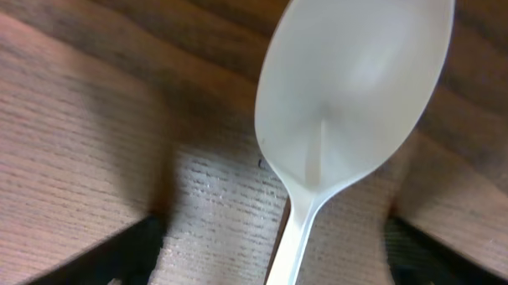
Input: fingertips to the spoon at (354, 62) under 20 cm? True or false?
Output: True.
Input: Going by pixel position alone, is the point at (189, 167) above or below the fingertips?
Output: Above.
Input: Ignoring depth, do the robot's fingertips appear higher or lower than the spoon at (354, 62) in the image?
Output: Lower.
